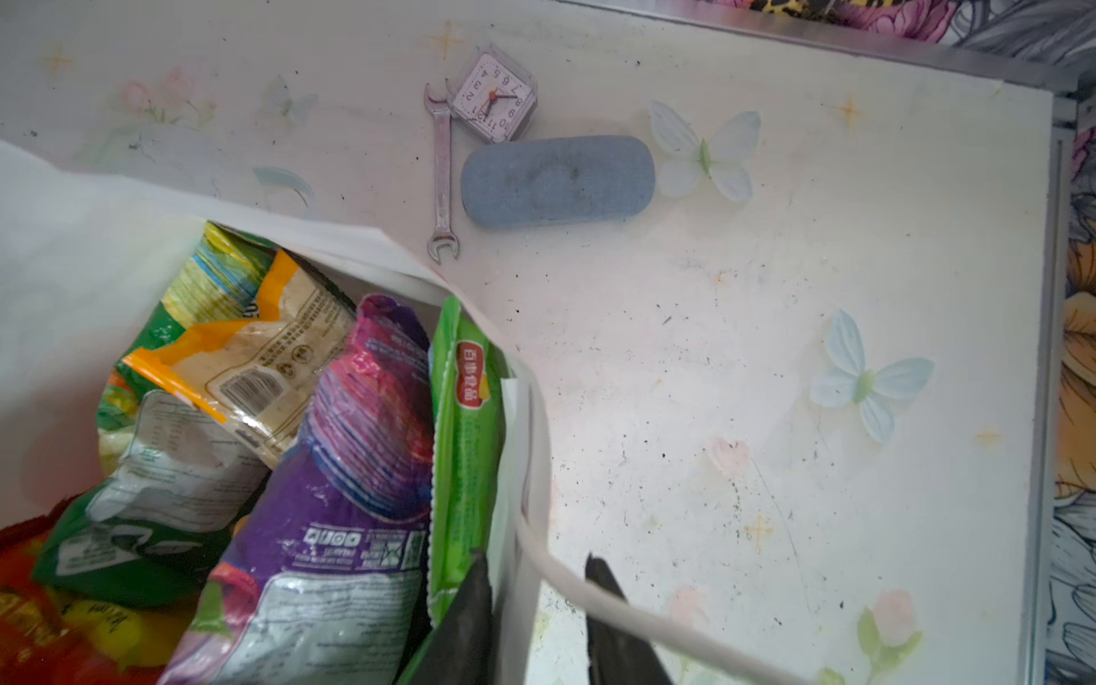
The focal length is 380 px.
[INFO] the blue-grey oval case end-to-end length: 16 cm
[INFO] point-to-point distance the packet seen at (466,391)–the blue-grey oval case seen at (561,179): 23 cm
